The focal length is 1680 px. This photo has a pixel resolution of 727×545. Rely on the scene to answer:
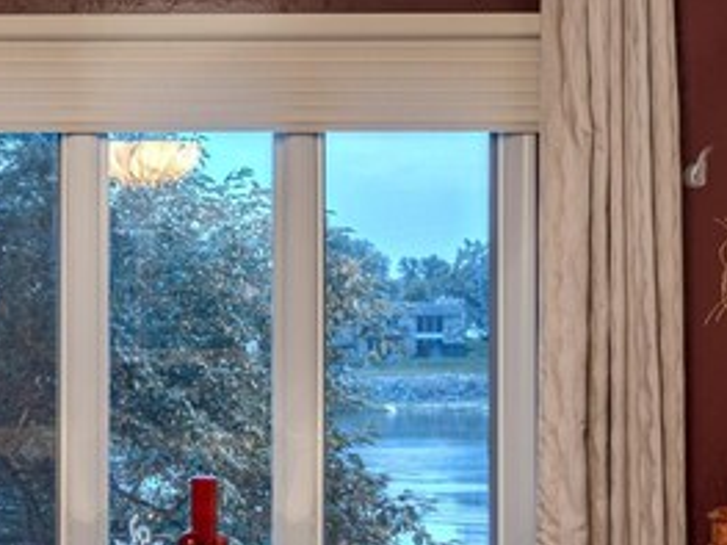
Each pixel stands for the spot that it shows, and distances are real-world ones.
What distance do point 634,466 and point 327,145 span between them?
1.27m

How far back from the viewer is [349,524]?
500 cm

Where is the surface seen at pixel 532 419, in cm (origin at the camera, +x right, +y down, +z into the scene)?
(49, 43, 499)

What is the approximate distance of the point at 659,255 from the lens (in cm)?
486

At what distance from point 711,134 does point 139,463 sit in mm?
1923

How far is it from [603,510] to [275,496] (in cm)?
94

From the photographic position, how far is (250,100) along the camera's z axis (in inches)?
190

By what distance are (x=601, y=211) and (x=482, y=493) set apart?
914 mm

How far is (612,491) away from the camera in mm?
4797

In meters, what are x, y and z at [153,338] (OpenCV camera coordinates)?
(-0.62, 0.20, 4.94)

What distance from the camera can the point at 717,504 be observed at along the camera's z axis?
4.96m

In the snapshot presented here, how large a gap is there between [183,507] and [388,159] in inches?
47.2

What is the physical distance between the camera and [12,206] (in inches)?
193

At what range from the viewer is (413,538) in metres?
5.01

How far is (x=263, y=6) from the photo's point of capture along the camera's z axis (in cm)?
488

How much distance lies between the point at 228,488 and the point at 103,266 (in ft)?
2.47

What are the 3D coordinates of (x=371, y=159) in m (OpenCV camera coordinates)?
(0.02, -0.34, 5.00)

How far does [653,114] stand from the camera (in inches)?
192
